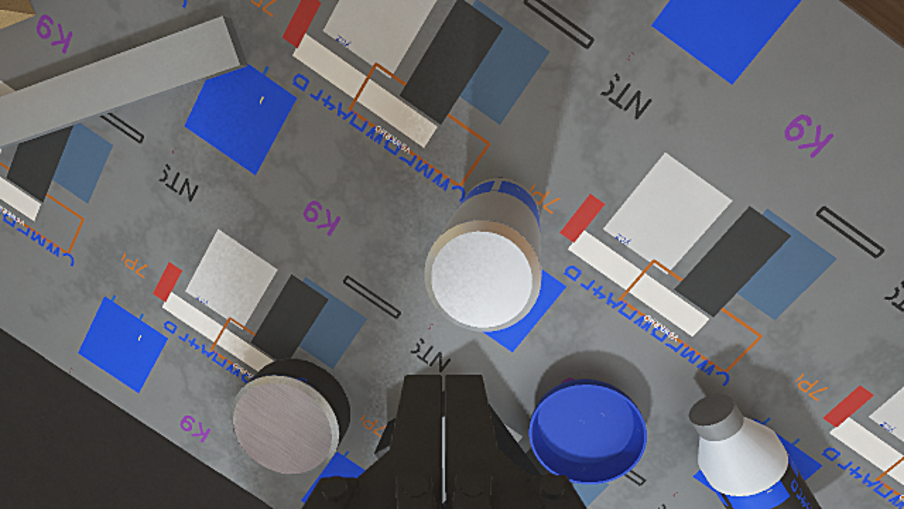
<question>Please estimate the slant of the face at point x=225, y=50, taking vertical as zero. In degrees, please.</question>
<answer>89</answer>
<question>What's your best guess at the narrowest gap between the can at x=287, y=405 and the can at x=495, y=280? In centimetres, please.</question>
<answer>15</answer>
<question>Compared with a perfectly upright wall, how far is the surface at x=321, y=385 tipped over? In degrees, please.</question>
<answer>1</answer>
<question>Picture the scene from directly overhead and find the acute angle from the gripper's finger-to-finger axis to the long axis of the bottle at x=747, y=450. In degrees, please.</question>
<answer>56</answer>
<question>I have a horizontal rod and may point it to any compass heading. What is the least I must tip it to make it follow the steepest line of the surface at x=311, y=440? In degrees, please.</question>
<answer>0</answer>
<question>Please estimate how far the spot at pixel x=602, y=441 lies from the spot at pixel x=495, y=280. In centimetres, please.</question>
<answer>22</answer>
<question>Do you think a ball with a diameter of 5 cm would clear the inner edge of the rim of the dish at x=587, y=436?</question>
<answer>Yes</answer>
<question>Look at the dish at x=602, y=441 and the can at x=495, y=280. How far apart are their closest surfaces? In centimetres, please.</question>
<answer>10</answer>
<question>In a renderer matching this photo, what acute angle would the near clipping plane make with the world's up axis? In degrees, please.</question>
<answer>71</answer>
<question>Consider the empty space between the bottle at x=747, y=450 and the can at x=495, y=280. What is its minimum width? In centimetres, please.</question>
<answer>16</answer>
